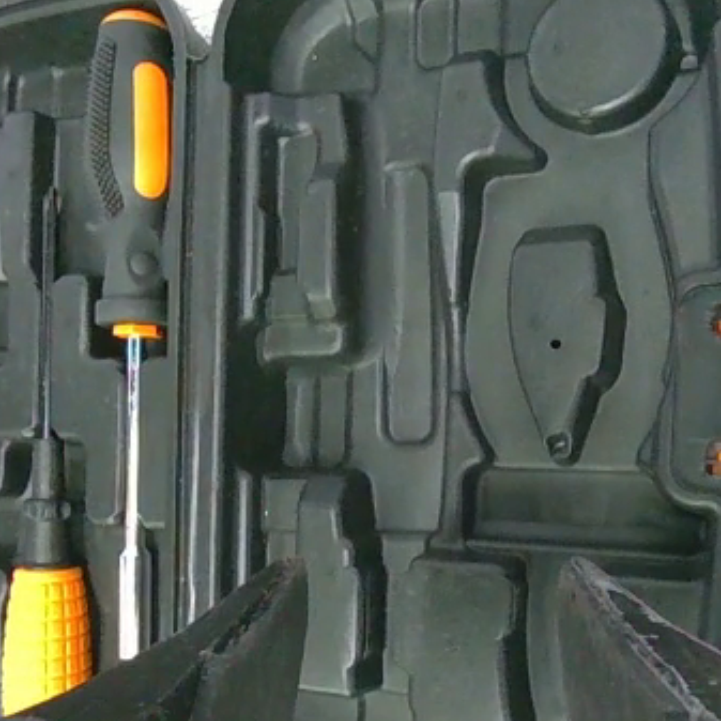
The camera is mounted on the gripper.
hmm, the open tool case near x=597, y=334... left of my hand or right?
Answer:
right
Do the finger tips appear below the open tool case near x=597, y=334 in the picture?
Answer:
yes
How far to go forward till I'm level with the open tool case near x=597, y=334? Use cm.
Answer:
7.7
